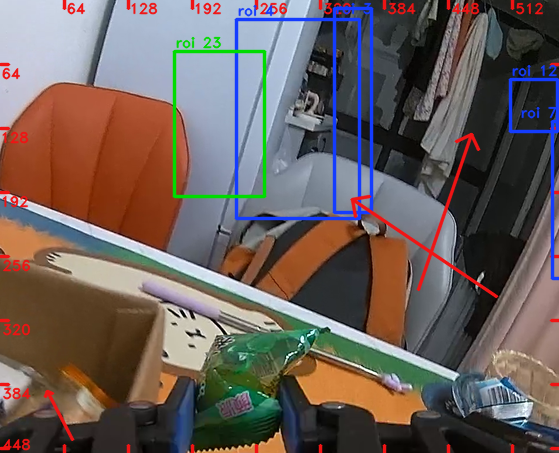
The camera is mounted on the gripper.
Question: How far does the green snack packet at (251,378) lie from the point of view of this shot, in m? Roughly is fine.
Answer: roughly 0.13m

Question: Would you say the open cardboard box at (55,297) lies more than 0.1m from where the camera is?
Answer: yes

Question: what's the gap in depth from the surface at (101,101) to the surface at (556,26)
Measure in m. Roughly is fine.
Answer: roughly 1.29m

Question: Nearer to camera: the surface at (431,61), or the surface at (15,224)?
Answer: the surface at (15,224)

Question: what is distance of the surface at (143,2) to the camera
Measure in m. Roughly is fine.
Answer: roughly 1.05m

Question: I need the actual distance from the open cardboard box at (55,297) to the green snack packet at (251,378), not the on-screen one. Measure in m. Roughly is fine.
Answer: roughly 0.17m

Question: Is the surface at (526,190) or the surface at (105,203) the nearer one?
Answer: the surface at (105,203)

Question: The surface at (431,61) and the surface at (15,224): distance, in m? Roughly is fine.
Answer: roughly 2.38m

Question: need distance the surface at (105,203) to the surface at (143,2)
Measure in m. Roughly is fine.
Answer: roughly 0.57m

